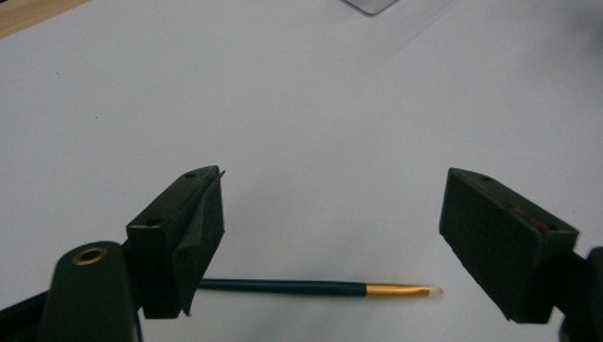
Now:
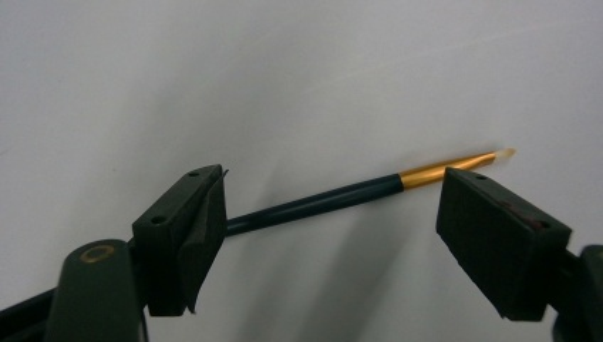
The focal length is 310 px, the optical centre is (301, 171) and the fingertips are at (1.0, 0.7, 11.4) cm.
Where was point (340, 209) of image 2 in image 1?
[313, 296]
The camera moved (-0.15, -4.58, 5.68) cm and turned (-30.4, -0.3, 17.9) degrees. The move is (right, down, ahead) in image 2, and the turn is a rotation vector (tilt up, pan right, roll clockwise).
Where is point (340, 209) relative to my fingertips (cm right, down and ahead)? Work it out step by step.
In image 1: (313, 296)
Lens distortion: small
Without the rotation = (313, 296) rotated by (30.4, 0.3, -17.9) degrees = (324, 118)
Parallax in y = 118 - 209 = -91 px
Pixels from centre = 118 - 171 = -53 px
Depth = (focal length × move down - pixels from centre × move ahead) / parallax = (310 × (-4.58) - (-53) × 5.68) / (-91) = (-1419.8 - (-301.04)) / (-91) = -1118.76 / (-91) = 12.3 cm
Right of the camera = (x - centre x) × depth / focal length = (340 - 301) × 12.3 / 310 = 1.5 cm
Down from the camera = (y - centre y) × depth / focal length = (209 - 171) × 12.3 / 310 = 1.5 cm
Offset = (right, down, depth) - fingertips = (1.5, 1.5, 12.3) - (1.0, 0.7, 11.4) = (0.5, 0.8, 0.9) cm
Would the fingertips close on that exact spot? maybe
